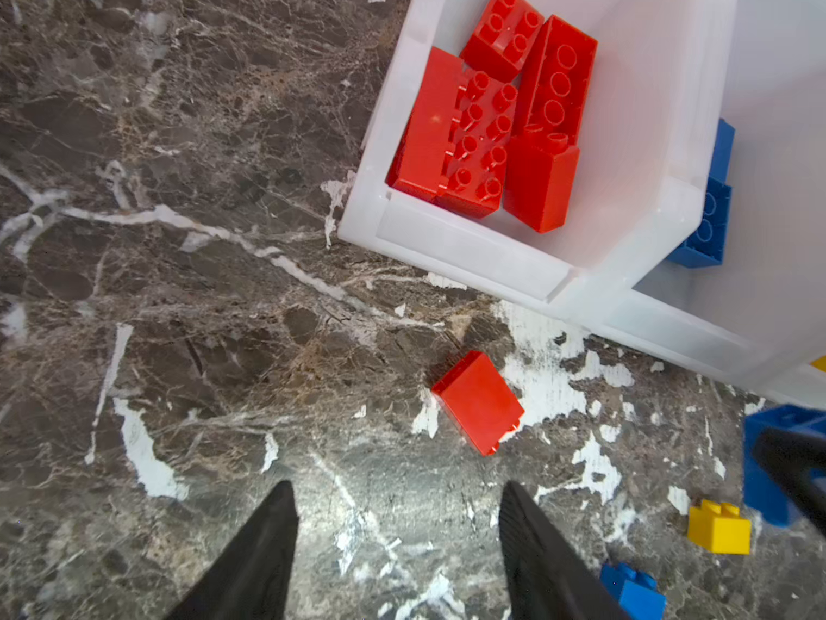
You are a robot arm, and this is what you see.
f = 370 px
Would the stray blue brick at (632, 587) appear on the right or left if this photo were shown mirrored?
left
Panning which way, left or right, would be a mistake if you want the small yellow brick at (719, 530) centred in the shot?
left
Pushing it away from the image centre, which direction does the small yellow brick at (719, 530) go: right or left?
right
